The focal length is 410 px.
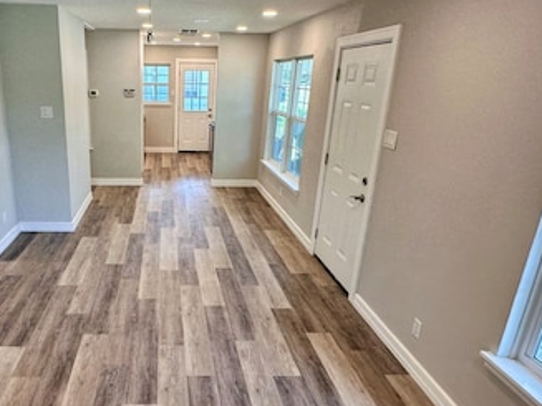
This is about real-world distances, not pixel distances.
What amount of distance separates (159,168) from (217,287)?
4878 millimetres

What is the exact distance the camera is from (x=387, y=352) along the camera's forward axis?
117 inches

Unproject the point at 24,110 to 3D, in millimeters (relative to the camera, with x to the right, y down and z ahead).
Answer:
(-2560, -964, 3847)

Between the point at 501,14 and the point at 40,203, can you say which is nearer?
the point at 501,14

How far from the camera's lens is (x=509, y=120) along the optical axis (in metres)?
2.16

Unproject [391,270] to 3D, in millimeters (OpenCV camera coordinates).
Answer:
(755, 473, 3058)

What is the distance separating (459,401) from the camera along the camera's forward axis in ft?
7.82

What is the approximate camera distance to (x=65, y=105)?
3.98 metres

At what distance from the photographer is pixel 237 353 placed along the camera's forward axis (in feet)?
8.91

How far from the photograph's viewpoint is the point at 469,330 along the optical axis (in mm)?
2355

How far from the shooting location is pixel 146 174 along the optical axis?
24.0 feet

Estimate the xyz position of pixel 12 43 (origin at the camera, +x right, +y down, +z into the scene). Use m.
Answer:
(-2.55, -1.57, 3.66)

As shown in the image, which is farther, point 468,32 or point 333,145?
point 333,145

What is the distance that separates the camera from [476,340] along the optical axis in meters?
2.31

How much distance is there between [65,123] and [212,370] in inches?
118

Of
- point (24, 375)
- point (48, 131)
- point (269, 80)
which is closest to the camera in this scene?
point (24, 375)

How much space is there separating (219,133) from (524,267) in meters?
5.15

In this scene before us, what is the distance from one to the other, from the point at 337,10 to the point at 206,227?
261cm

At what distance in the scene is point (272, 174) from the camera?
604 cm

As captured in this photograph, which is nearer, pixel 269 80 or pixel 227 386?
pixel 227 386

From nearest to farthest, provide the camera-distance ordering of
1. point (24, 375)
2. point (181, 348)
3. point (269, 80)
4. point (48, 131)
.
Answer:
point (24, 375) < point (181, 348) < point (48, 131) < point (269, 80)

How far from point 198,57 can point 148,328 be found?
24.7 ft

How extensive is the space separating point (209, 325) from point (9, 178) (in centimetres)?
277
